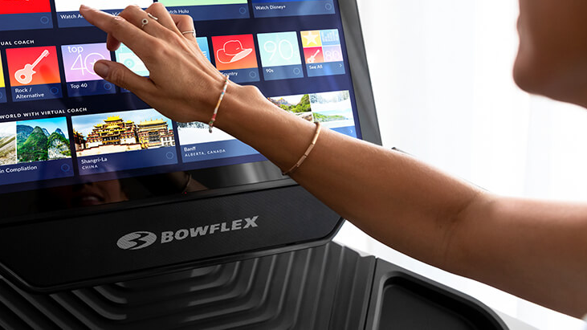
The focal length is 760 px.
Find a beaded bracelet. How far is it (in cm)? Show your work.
Pixel: (219, 103)
Edges: (209, 132), (229, 75)
Size in pixels = sqrt((229 - 209)^2 + (132 - 75)^2) = 60 px
True size: about 6.0 cm
Depth = focal length * true size / size in pixels = 760 * 6.0 / 60 = 76.0 cm
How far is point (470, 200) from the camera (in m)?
0.793
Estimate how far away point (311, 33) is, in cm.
85.2
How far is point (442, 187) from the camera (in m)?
0.799
